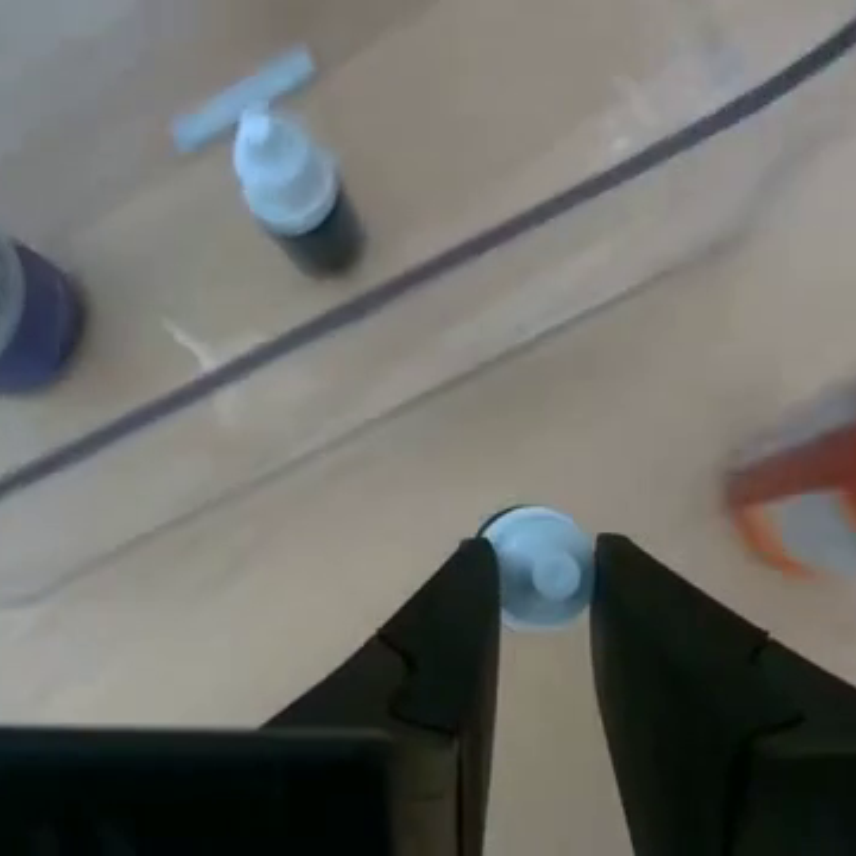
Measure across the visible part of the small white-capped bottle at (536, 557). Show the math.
Actual span ≈ 1.7 cm
Opposite edges: (536, 507), (536, 628)
Span in pixels = 628 - 507 = 121 px
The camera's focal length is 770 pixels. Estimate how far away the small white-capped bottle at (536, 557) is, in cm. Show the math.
Distance = focal length * actual span / span in pixels = 770 * 1.7 / 121 = 10.8 cm
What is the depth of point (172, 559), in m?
0.18
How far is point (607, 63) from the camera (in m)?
0.19
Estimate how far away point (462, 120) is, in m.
0.19
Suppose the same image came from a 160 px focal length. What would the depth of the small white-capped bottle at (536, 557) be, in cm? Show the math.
Distance = focal length * actual span / span in pixels = 160 * 1.7 / 121 = 2.2 cm
